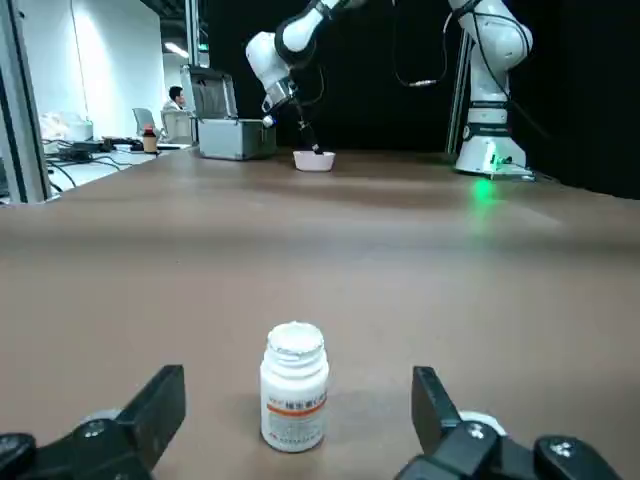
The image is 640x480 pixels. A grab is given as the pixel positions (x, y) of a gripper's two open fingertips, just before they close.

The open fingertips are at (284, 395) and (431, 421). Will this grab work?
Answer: No

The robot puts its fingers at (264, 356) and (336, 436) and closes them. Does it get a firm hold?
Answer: Yes

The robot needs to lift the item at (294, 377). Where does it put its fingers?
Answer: [[237, 392], [348, 392]]

